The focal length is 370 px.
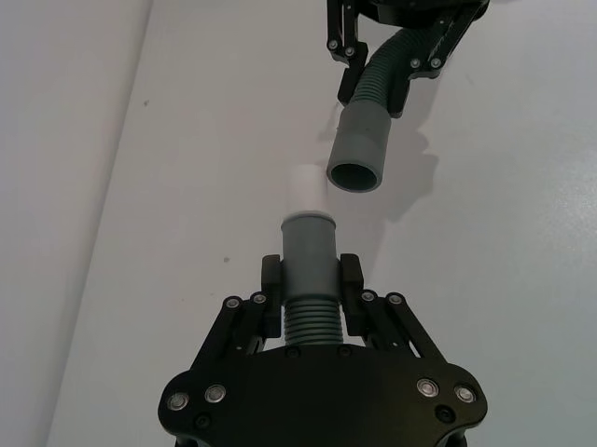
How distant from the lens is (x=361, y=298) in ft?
0.432

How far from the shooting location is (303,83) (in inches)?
10.89

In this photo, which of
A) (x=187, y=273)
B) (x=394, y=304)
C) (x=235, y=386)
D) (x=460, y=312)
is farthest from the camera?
(x=187, y=273)

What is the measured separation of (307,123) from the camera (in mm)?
266

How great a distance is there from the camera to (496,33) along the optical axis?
0.730 feet

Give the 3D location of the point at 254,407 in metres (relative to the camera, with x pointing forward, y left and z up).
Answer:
(0.084, 0.010, -0.042)

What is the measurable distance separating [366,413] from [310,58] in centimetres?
26.0

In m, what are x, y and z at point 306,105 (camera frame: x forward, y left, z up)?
(0.270, -0.006, 0.088)

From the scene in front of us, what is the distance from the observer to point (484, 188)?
20.6cm

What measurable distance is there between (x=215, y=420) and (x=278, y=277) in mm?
65

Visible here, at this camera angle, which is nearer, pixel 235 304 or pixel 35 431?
pixel 235 304

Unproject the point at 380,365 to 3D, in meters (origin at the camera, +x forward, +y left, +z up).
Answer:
(0.095, -0.021, -0.036)

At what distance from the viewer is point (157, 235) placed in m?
0.302

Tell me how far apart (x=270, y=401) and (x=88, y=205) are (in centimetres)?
35.7

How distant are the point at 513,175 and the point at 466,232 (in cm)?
4.2

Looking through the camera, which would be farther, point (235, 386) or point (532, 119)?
point (532, 119)

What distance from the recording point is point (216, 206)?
0.283 metres

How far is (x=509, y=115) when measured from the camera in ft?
0.692

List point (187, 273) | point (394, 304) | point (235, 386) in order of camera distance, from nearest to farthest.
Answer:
point (235, 386), point (394, 304), point (187, 273)

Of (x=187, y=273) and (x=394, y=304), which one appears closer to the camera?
(x=394, y=304)

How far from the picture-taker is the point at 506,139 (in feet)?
0.686

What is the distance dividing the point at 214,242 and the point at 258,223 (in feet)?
0.128

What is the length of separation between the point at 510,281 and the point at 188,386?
161 mm
